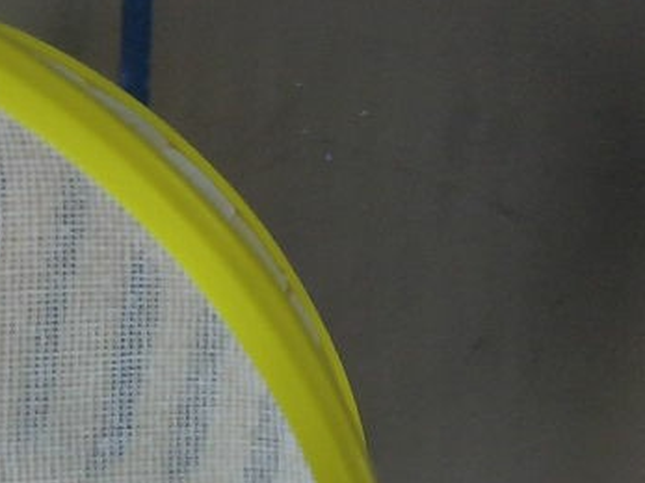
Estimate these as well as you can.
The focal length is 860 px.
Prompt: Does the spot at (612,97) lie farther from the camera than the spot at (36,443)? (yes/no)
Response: Yes.

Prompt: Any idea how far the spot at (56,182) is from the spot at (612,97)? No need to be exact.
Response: Just about 211mm.

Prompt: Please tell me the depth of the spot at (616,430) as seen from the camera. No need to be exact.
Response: Looks like 310mm.

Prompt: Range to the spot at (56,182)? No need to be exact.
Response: Somewhere near 146mm.

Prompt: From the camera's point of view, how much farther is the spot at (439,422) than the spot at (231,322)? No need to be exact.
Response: I'd say 195mm.

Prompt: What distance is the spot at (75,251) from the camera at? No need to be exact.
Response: It's 148mm away.

